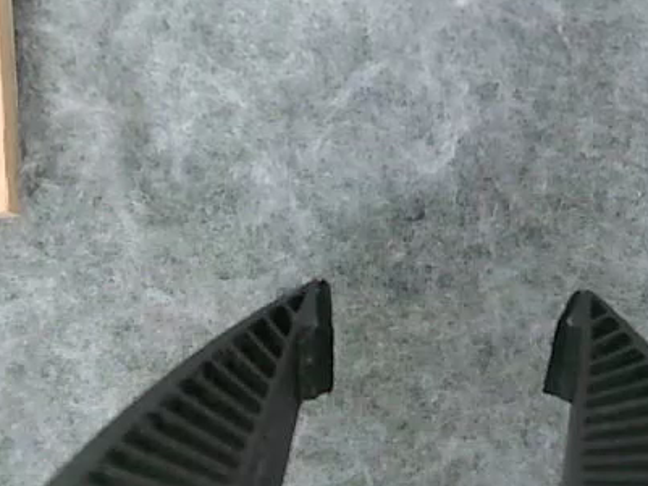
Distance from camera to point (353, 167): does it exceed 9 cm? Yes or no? Yes
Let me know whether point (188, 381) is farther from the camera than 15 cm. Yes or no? No
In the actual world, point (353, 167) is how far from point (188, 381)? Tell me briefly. 7.9 cm or so.
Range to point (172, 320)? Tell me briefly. Maybe 16.7 cm.
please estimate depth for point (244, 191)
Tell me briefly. Around 16.9 cm.
